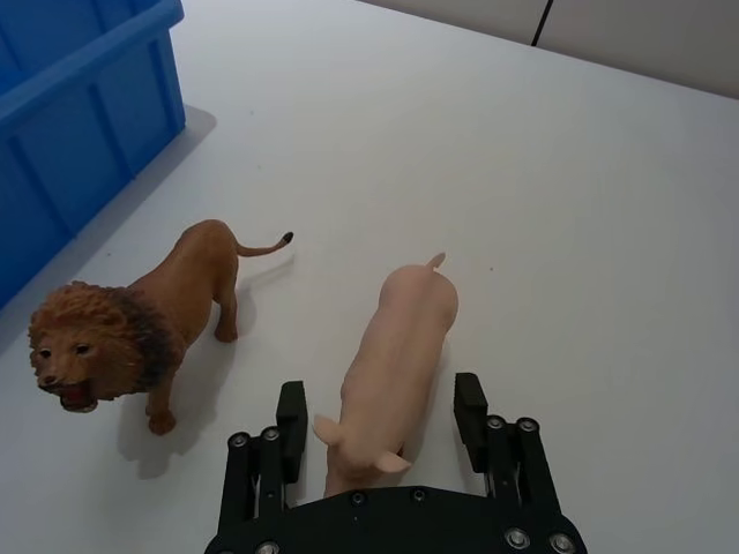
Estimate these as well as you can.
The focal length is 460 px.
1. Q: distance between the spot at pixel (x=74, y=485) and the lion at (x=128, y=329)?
2.7 in
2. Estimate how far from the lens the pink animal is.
6.0 in
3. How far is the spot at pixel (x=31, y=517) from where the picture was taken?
5.6 in
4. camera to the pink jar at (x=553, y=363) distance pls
I can't find the pink jar in this picture.
